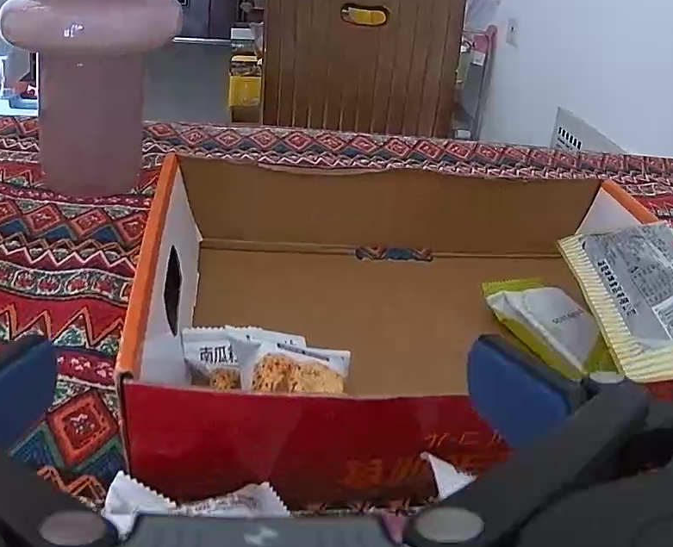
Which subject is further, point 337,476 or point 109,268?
point 109,268

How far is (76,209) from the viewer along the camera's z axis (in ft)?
1.542

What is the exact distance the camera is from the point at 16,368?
11.2cm

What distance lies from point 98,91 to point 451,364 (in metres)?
0.328

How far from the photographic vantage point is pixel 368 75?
1.199 m

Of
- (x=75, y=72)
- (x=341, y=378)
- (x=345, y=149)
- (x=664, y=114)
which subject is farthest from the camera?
(x=664, y=114)

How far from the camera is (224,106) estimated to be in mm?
3199

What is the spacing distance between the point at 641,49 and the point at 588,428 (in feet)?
4.686

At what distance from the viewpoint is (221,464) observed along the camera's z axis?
0.245 m

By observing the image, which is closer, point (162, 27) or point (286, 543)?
point (286, 543)

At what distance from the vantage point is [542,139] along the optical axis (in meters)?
1.729

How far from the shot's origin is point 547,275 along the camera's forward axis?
0.472 meters

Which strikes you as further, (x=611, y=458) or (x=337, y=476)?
(x=337, y=476)

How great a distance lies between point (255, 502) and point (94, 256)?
24.1 cm

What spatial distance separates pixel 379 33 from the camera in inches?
46.11

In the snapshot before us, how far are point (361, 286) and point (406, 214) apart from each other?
0.065 m

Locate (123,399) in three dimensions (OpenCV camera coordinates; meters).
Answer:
(-0.076, 0.048, 0.224)

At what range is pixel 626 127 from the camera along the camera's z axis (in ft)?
4.397

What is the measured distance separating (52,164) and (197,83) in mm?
3246

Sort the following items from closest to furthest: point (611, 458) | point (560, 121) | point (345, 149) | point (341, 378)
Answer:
point (611, 458), point (341, 378), point (345, 149), point (560, 121)

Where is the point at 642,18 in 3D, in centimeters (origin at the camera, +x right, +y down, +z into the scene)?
(69.8, -53.5, 123.8)

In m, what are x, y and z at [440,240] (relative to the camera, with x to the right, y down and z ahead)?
(0.077, -0.023, 0.471)

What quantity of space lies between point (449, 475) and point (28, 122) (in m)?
0.579
